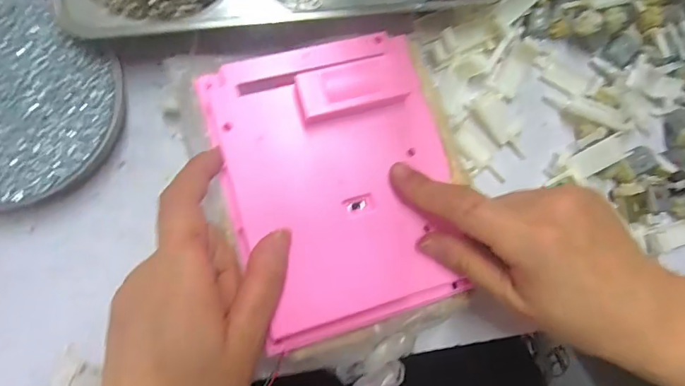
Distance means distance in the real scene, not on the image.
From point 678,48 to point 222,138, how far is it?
0.343 m

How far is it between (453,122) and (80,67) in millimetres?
241

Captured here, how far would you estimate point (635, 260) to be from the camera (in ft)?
0.695

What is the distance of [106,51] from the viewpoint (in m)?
0.264

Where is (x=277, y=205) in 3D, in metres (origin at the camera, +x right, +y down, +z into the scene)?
(-0.035, 0.007, 0.237)

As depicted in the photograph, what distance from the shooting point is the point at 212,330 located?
0.192 m

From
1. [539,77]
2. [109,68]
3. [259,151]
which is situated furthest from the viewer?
[539,77]

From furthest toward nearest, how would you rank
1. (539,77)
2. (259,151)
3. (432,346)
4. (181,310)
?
1. (539,77)
2. (432,346)
3. (259,151)
4. (181,310)

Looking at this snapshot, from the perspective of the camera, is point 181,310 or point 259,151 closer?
point 181,310

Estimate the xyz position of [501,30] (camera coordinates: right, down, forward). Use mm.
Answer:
(115, -118, 315)

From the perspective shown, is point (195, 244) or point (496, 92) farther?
point (496, 92)

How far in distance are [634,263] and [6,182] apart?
1.116 ft

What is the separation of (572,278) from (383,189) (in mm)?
104

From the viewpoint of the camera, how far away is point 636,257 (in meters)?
0.214

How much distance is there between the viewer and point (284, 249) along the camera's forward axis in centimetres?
22.7

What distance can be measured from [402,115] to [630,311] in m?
0.149

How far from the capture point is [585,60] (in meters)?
0.342

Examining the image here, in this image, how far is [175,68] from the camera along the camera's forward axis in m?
0.264

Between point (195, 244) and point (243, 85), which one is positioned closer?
point (195, 244)

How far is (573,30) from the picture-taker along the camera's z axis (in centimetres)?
32.7

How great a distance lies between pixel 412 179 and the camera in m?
0.240

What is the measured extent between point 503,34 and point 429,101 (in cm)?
9.4

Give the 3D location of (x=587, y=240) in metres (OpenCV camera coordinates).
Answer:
(0.114, 0.022, 0.203)
